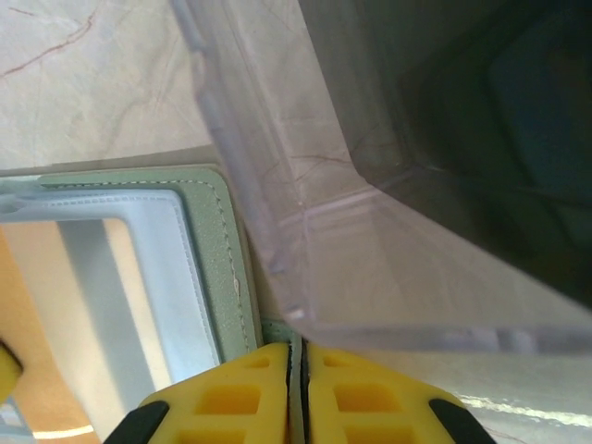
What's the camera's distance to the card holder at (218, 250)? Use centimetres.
Its depth is about 8.4 cm.
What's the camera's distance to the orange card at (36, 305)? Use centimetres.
Its depth is about 10.5 cm.
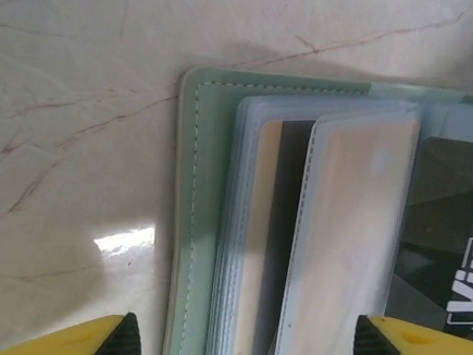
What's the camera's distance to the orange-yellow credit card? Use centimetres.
Its depth is about 11.7 cm.
